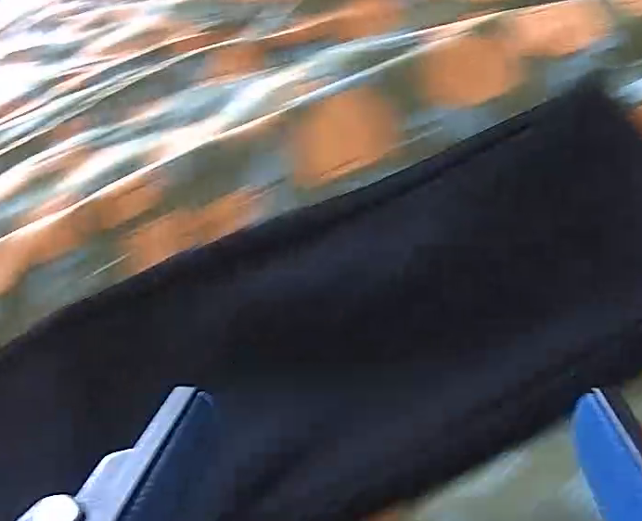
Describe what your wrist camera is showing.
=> A piece of black fabric stretches diagonally across the view, lying on a shiny, wrinkled covering with orange spots on a greenish-grey background. Two blue gripper fingers reach in from the bottom left and bottom right. The picture is somewhat blurry, and bright light reflects off the covering at the upper left.
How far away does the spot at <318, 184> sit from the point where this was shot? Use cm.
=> 27.1 centimetres
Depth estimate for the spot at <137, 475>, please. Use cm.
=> 8.8 centimetres
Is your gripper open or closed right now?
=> It's open.
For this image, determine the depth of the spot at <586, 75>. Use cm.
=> 23.4 centimetres
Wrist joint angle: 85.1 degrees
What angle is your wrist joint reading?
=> My wrist joint is reading 85.1 degrees.
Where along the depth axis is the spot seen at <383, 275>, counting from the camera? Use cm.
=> 23.1 centimetres
